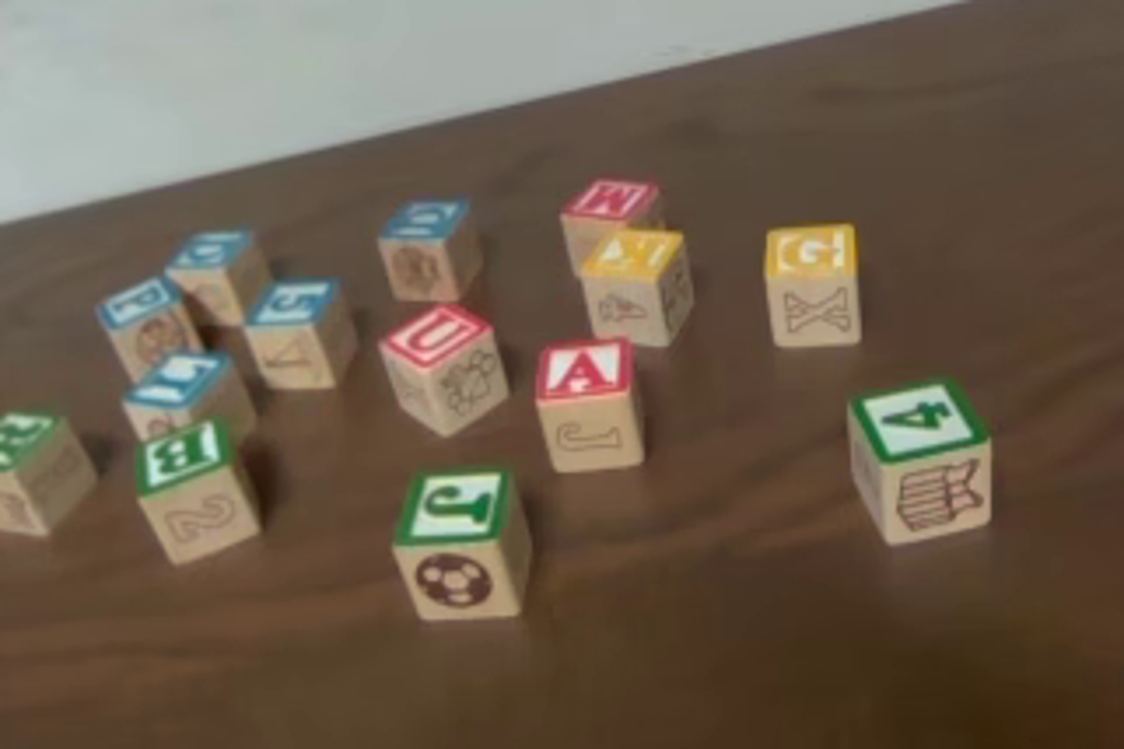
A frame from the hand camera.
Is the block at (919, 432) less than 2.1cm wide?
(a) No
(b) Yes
(a) No
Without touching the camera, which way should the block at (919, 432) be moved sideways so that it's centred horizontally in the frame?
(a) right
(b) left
(b) left
